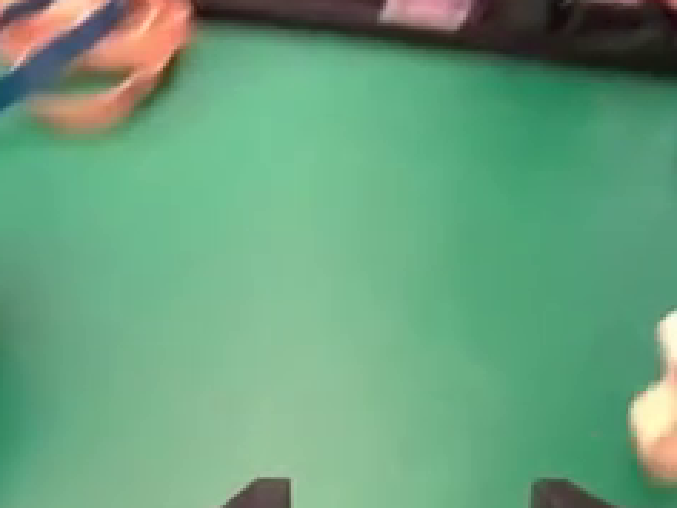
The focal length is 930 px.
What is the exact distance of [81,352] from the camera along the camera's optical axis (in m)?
0.357

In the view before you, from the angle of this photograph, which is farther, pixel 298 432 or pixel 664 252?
pixel 664 252

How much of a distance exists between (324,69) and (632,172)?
0.186 metres

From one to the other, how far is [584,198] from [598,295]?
7.2cm

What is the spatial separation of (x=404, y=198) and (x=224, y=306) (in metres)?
0.114

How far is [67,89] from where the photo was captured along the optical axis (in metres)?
0.515

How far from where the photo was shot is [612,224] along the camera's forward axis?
0.436 metres

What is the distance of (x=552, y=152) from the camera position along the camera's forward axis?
485 mm

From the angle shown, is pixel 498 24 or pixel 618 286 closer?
pixel 618 286

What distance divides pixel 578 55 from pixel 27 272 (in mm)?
338

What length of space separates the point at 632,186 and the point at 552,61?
0.425ft

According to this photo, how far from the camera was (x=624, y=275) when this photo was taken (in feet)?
1.334

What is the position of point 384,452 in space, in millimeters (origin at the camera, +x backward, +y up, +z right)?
(-321, -70, 16)

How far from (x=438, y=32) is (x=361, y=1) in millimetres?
60

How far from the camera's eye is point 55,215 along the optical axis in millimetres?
430

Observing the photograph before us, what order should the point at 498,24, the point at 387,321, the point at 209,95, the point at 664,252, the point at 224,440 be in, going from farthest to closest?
the point at 498,24
the point at 209,95
the point at 664,252
the point at 387,321
the point at 224,440

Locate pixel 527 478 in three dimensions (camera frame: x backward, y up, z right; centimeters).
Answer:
(-31.5, -7.8, 6.5)

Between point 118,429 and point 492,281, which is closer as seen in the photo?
point 118,429

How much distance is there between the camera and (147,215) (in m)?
0.432

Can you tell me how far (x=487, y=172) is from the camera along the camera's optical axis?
0.469 meters

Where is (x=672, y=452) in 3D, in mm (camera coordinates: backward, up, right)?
(-311, -68, 114)

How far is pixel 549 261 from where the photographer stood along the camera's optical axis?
0.413 metres

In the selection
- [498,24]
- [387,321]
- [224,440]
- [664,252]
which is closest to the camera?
[224,440]
